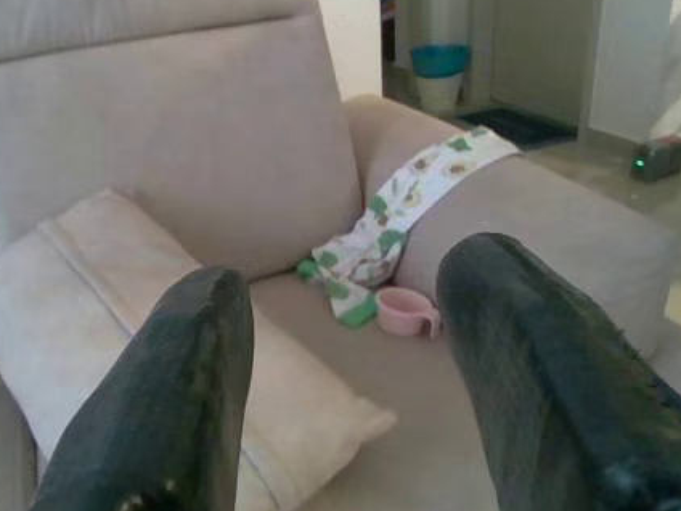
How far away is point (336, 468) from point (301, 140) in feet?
1.809

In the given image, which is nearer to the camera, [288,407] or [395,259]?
[288,407]

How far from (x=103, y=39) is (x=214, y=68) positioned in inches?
6.53

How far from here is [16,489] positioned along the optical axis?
0.701 meters

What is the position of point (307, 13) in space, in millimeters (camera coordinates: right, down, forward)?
(-53, -387, 1008)

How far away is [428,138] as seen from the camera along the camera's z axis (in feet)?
3.469

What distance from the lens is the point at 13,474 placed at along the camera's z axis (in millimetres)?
716

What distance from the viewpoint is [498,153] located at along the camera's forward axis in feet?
3.262

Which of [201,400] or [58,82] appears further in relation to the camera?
[58,82]

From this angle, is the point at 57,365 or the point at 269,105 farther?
the point at 269,105

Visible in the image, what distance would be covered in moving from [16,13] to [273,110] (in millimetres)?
391

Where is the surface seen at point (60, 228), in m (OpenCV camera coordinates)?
(-0.369, -0.034, 0.817)

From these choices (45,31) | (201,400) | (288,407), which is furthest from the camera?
(45,31)

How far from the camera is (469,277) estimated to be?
3.95 inches

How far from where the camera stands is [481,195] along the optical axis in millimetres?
938

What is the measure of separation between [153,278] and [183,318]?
698 millimetres

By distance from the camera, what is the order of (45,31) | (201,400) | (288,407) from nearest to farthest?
1. (201,400)
2. (288,407)
3. (45,31)

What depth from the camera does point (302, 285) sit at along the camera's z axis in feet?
3.314

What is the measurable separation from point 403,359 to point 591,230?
299mm

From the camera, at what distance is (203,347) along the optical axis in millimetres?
72

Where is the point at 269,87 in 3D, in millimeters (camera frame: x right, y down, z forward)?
(-112, -261, 983)

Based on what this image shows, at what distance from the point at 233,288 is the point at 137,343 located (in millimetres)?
18

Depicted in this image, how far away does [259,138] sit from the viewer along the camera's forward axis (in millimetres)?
983
